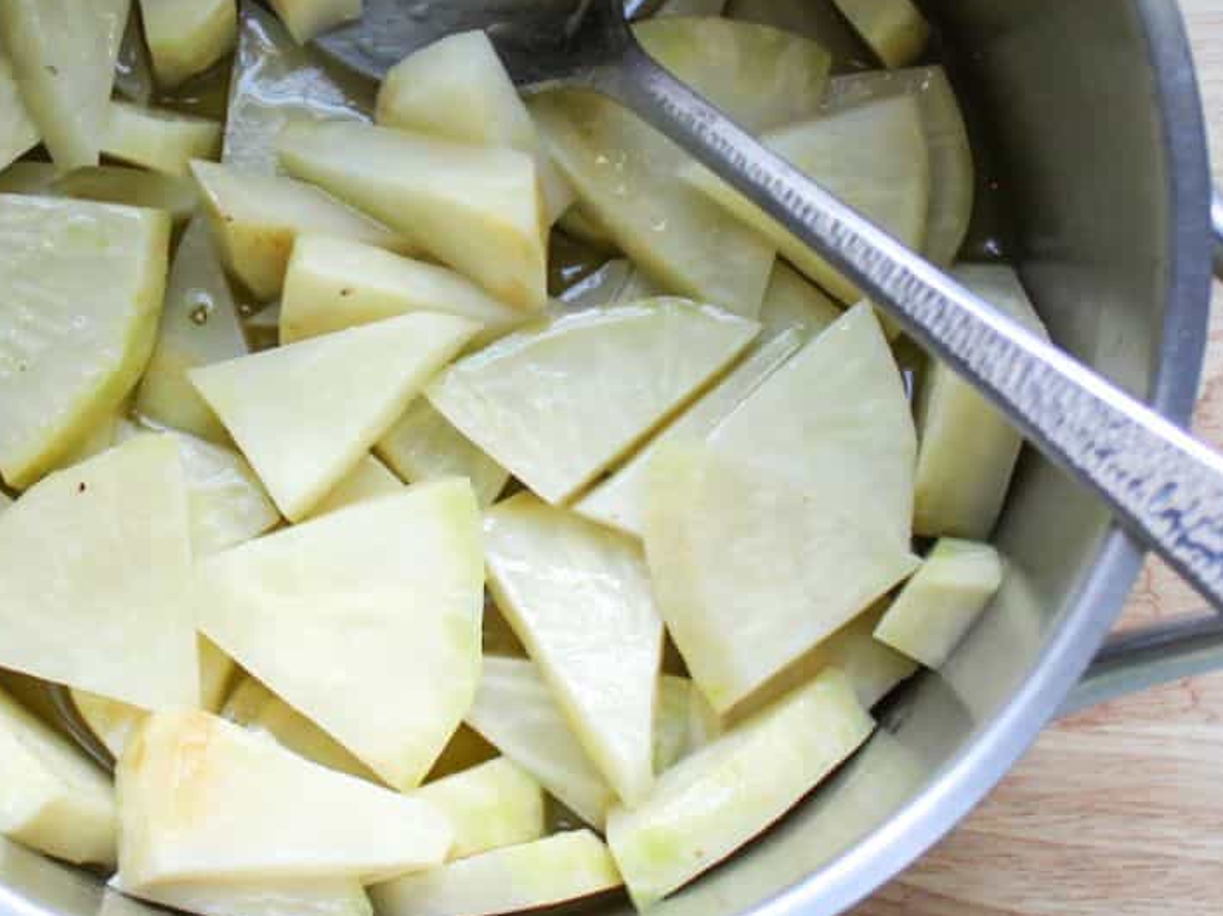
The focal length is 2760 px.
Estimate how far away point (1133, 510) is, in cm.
26.4
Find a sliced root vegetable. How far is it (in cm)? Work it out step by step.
Position in the image: (784, 510)
Edges: (696, 680), (880, 330)
Size in the image = √((880 − 696)² + (680 − 330)²) = 395 px
Real size ≈ 4.3 cm
Distance from the camera = focal length × real size / size in the image = 2760 × 4.3 / 395 = 30.0 cm
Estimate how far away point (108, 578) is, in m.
0.298
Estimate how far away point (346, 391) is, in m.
0.308
